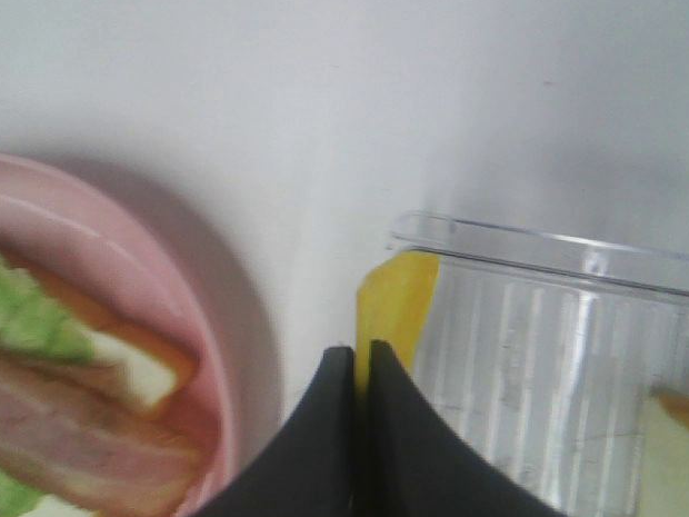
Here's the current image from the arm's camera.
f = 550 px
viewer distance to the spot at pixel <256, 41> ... 23.2cm.
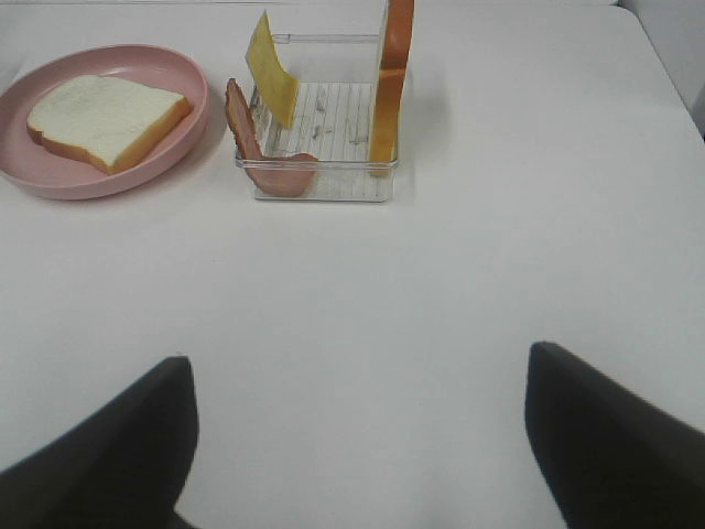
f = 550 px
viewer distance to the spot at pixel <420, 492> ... 32.1cm.
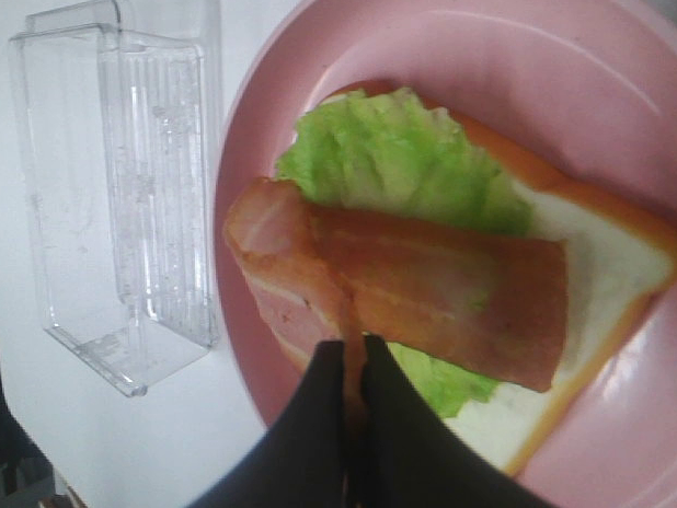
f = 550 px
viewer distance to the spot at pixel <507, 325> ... 14.9cm.
